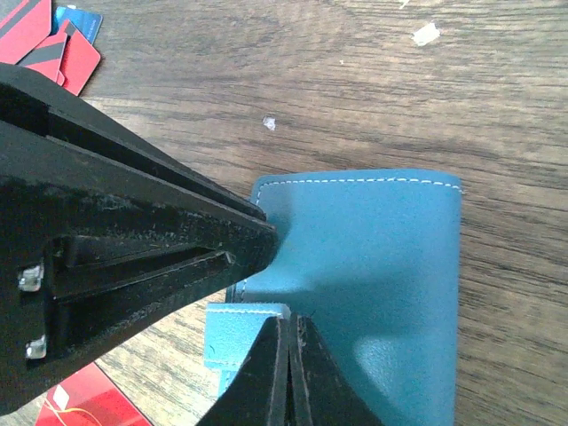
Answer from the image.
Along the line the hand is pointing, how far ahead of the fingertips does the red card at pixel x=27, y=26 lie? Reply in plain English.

About 19.9cm along the axis.

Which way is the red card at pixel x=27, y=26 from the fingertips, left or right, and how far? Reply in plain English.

Maybe 18.3cm left.

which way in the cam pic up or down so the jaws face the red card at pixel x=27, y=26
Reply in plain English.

Up, in the camera frame.

